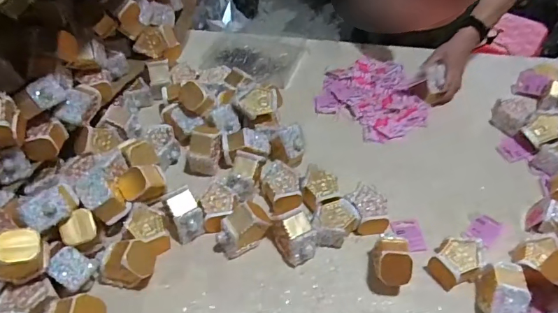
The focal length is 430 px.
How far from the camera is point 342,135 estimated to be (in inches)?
34.55

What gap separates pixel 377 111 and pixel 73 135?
0.590 meters

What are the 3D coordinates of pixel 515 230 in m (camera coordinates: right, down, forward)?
(0.392, 0.122, 0.713)

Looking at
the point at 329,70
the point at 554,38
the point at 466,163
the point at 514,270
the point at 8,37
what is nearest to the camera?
the point at 514,270

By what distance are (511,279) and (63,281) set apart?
0.630 m

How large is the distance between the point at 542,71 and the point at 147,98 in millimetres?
873

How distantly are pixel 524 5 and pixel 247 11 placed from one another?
4.726 ft

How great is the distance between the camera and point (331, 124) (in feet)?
2.930

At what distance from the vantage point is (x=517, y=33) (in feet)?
5.152

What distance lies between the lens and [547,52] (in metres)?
1.993

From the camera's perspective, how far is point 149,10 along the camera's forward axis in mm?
907

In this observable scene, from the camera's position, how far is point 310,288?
0.650 meters

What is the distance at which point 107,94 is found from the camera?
0.836 m

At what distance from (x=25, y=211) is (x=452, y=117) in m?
0.775

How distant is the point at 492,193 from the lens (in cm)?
77.6

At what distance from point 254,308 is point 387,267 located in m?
0.204

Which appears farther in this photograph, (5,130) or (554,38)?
(554,38)

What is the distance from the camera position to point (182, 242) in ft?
2.285

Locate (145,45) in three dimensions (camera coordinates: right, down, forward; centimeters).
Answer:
(-28.0, -23.3, 90.4)

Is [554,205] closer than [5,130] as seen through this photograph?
No

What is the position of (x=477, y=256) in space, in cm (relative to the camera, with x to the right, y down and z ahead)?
(29.7, 14.9, 64.2)

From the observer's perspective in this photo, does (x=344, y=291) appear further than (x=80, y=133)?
No

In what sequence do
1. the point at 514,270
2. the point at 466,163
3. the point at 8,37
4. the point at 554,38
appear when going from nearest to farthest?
the point at 514,270, the point at 8,37, the point at 466,163, the point at 554,38
